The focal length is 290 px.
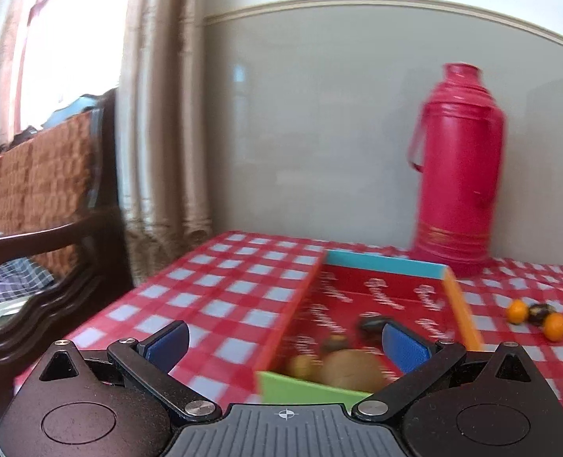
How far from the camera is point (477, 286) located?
0.392m

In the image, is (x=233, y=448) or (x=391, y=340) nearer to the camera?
(x=233, y=448)

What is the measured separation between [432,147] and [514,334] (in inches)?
12.31

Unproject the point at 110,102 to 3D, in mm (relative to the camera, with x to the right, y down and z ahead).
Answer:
(-445, -338, 623)

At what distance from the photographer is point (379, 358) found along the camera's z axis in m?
0.260

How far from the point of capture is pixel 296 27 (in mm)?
554

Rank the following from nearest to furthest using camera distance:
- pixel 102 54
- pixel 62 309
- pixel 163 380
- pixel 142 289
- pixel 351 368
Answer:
pixel 163 380
pixel 351 368
pixel 142 289
pixel 62 309
pixel 102 54

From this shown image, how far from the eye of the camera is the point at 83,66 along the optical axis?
2.931ft

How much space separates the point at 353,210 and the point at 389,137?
0.175 meters

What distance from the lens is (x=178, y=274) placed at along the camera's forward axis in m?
0.447

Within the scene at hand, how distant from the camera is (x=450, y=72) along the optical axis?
15.37 inches

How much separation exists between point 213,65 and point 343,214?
48.5cm

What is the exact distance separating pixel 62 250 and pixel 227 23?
73.9 centimetres

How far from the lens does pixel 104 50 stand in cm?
83.2

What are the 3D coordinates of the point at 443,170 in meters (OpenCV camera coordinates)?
(0.256, -0.097, 0.412)

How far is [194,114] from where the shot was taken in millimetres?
609

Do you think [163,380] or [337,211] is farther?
[337,211]
